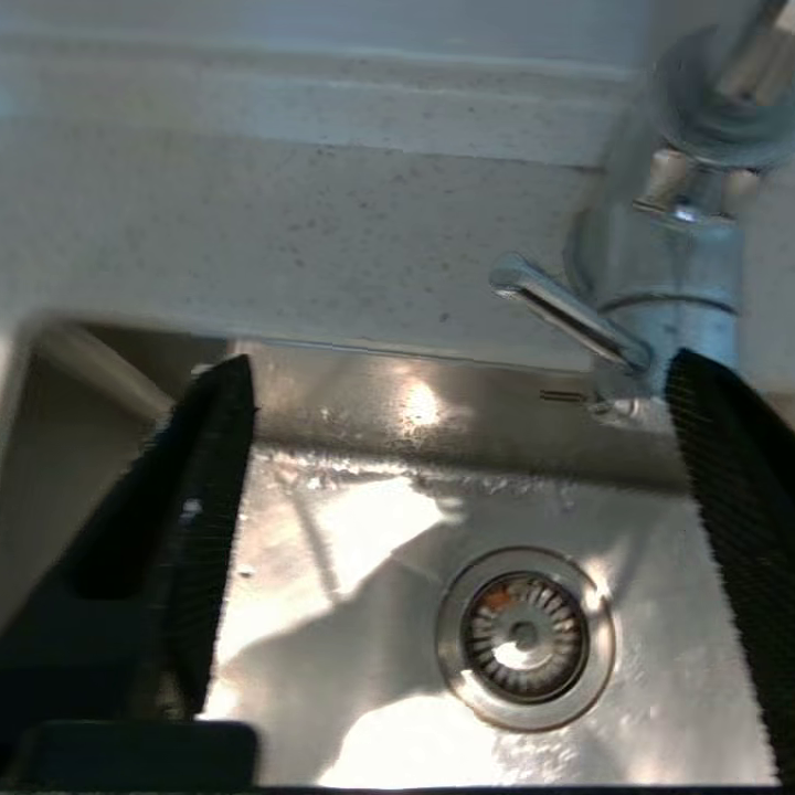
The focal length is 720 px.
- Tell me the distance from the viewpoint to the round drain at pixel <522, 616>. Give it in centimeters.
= 50.9
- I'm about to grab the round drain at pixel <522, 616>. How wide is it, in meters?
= 0.124
